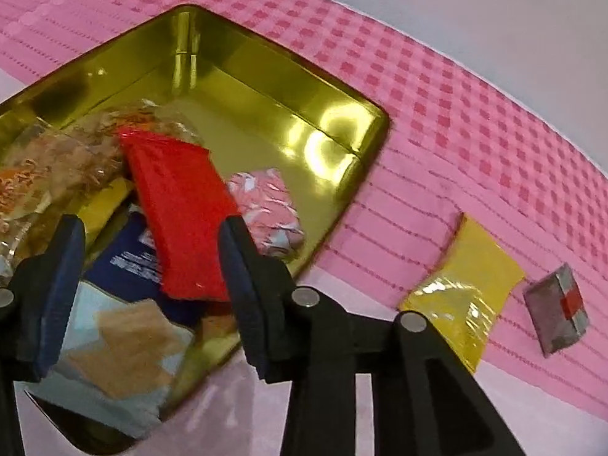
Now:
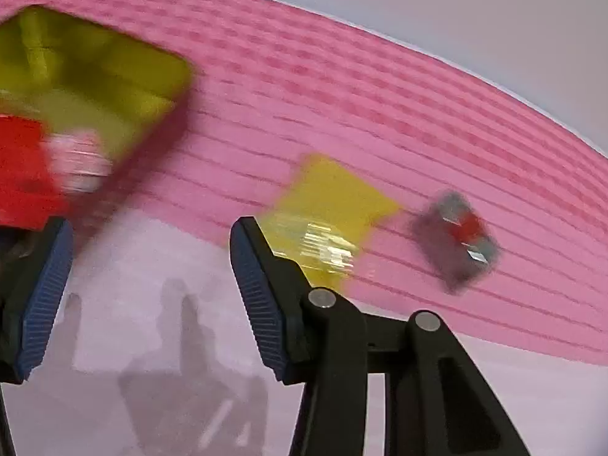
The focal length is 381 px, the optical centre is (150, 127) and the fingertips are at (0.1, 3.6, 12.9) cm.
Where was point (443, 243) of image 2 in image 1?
[548, 312]
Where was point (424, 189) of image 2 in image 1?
[542, 262]
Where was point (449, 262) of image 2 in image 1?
[549, 329]
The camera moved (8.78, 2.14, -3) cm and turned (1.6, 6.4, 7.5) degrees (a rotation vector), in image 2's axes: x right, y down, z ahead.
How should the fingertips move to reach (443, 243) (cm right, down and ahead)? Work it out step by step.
Match in image 1: (548, 312)
Lens distortion: too large to triangulate
Depth by eye ~ 17.4 cm
Right of the camera ~ 18.0 cm
Down from the camera ~ 7.1 cm
From the fingertips = (right, down, depth) - fingertips = (18.0, 7.1, 17.4) - (0.1, 3.6, 12.9) = (17.9, 3.5, 4.5) cm
Between the fingers? no
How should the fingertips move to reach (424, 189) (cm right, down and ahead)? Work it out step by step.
Match in image 1: (542, 262)
Lens distortion: too large to triangulate
Depth by eye ~ 22.2 cm
Right of the camera ~ 19.9 cm
Down from the camera ~ 4.5 cm
From the fingertips = (right, down, depth) - fingertips = (19.9, 4.5, 22.2) - (0.1, 3.6, 12.9) = (19.8, 0.9, 9.3) cm
Between the fingers? no
